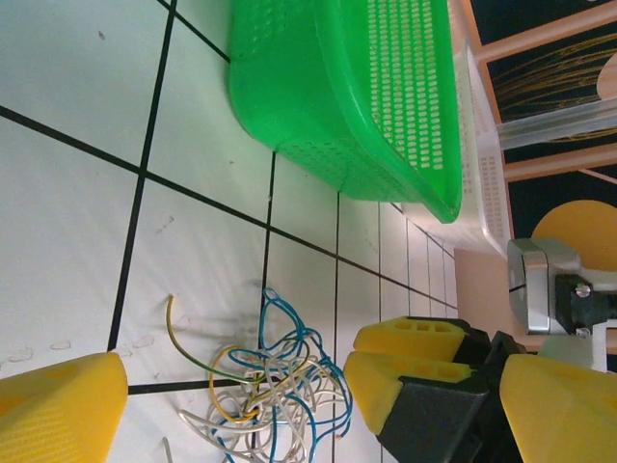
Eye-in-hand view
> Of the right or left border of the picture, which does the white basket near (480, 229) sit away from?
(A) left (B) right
A
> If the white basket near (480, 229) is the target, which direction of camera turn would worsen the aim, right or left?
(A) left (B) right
A
